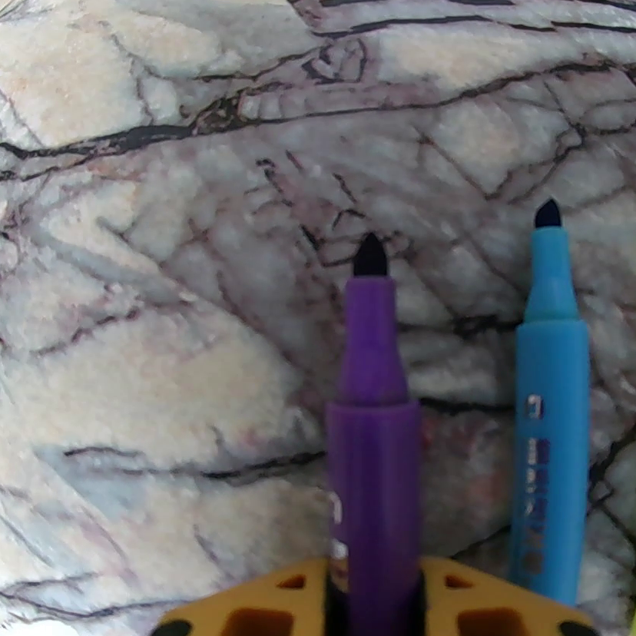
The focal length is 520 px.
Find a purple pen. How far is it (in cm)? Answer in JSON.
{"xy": [374, 419], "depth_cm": 7.3}
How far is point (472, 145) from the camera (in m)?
0.12
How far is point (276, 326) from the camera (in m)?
0.11
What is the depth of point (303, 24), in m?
0.12
